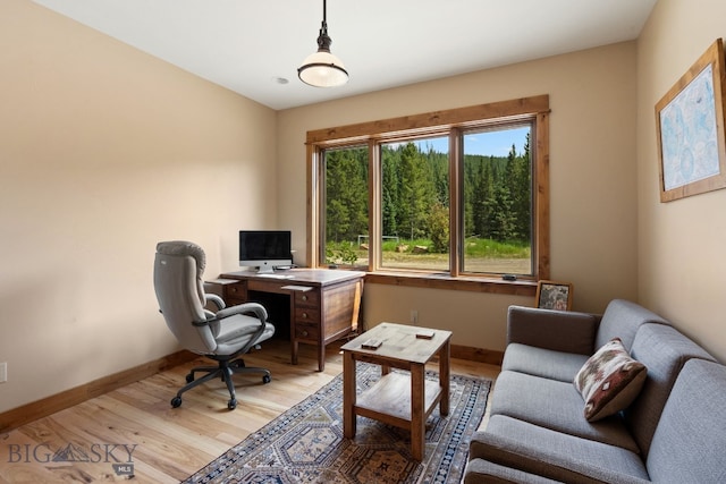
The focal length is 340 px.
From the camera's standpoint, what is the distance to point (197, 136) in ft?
11.1

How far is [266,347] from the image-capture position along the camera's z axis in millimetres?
3664

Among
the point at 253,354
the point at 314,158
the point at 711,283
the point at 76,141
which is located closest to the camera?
the point at 711,283

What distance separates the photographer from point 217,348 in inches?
96.5

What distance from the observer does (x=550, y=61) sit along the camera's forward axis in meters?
2.97

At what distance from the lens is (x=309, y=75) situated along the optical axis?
205 cm

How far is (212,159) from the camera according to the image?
3535mm

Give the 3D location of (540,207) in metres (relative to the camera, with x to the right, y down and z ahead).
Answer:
(1.55, -0.30, 3.00)

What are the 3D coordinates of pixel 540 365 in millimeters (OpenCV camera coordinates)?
(1081, 753, 2090)

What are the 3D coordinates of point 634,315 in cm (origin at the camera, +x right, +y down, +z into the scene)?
(152, 41, 192)

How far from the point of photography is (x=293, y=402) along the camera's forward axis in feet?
8.08

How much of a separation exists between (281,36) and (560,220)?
9.01ft

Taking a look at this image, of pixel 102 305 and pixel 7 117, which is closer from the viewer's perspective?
pixel 7 117

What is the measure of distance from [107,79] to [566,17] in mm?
3467

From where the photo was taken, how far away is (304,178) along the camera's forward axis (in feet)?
13.7

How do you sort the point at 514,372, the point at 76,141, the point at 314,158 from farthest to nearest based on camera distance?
1. the point at 314,158
2. the point at 76,141
3. the point at 514,372

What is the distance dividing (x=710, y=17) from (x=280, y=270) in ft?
11.9

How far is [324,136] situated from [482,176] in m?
1.84

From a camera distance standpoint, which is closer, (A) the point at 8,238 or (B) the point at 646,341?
(B) the point at 646,341

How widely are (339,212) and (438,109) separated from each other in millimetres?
1573

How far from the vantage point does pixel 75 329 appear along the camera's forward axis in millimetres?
2500

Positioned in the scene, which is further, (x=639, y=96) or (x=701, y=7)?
(x=639, y=96)

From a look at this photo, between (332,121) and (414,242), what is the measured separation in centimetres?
169
